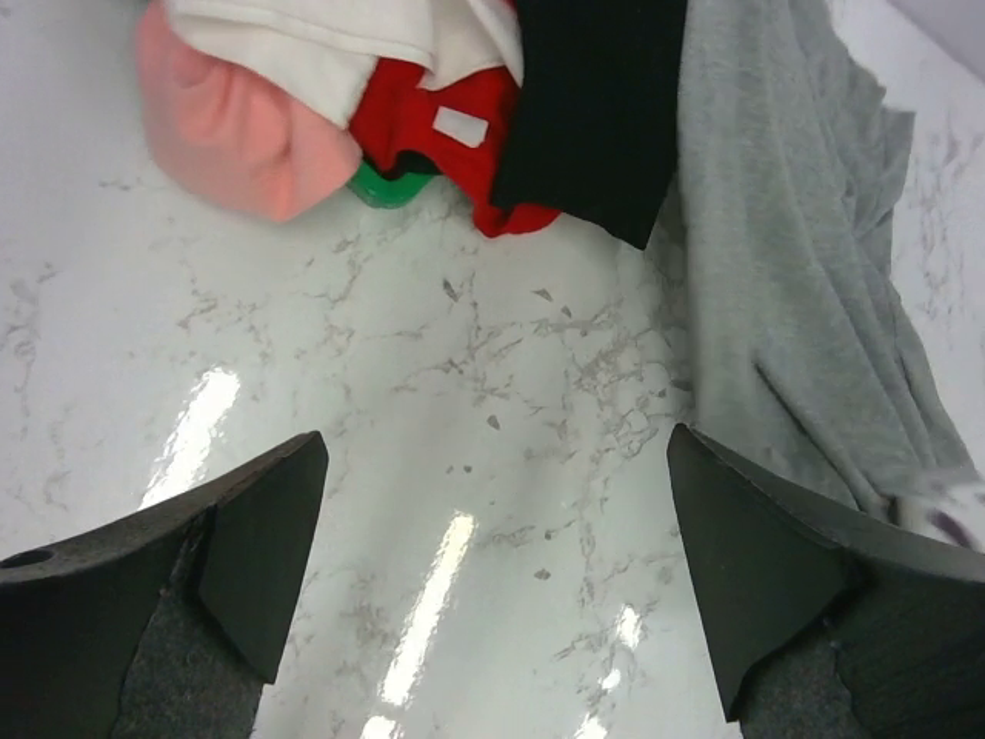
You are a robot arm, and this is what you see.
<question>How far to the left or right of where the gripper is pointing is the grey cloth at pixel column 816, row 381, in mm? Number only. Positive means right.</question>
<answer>+251</answer>
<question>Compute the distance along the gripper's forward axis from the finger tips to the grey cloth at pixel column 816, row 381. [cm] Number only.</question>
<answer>21.4</answer>
